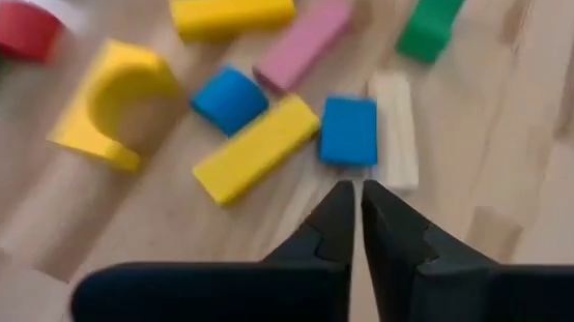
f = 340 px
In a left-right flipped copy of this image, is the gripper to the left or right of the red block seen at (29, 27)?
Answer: left
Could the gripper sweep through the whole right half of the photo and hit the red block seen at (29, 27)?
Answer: no
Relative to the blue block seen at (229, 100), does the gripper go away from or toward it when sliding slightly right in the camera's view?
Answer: away from
